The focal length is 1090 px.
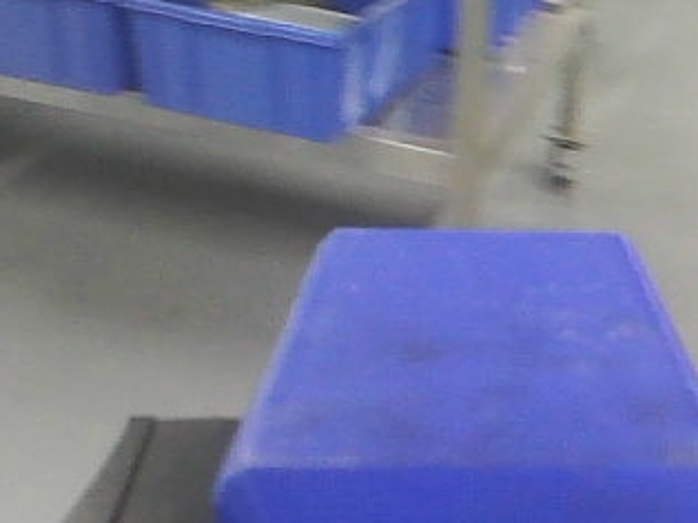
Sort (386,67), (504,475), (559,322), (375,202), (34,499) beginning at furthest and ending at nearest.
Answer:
(375,202) > (386,67) > (34,499) > (559,322) > (504,475)

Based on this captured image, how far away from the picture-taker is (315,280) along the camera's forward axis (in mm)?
118

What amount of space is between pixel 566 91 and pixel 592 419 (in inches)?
85.93

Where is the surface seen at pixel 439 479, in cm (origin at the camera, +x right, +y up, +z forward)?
(0.7, -1.7, 8.5)

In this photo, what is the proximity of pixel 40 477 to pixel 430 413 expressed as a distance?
60.57 inches

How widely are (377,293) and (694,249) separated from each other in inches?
78.28

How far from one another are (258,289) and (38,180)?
60.1cm

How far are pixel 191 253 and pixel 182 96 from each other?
45.4 cm

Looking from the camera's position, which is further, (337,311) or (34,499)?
(34,499)

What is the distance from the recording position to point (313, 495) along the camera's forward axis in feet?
0.279

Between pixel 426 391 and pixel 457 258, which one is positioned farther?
pixel 457 258

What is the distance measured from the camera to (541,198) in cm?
217.1

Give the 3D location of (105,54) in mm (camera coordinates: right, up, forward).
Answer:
(-354, 306, 1653)

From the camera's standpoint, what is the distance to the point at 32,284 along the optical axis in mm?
1938

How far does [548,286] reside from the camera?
0.112 metres

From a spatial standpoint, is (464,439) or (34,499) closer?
(464,439)

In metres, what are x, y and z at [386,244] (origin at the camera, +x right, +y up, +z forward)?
(0.004, 0.002, 0.123)

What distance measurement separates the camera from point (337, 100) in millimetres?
1523

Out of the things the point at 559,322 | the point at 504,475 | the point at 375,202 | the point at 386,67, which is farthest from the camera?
the point at 375,202

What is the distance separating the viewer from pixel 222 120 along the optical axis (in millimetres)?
1614

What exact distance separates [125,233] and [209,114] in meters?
0.529

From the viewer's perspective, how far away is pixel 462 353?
0.101 m

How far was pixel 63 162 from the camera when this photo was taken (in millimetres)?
2316
